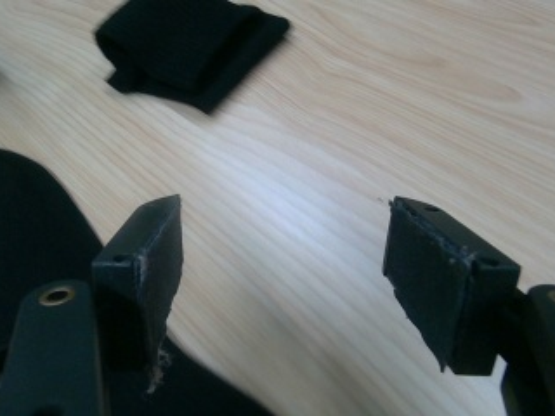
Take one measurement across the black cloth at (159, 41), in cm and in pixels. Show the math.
True size ≈ 9.1 cm
Edges: (100, 27), (255, 65)
Size in the image = √((255 - 100)² + (65 - 27)²) = 160 px
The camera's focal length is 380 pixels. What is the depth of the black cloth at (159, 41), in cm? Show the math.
Distance from the camera = focal length · true size / size in the image = 380 · 9.1 / 160 = 21.6 cm
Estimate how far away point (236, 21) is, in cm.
21.5
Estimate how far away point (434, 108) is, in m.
0.200
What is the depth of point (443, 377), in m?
0.136
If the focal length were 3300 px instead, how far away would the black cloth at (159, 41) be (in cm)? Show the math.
Distance from the camera = focal length · true size / size in the image = 3300 · 9.1 / 160 = 187.7 cm
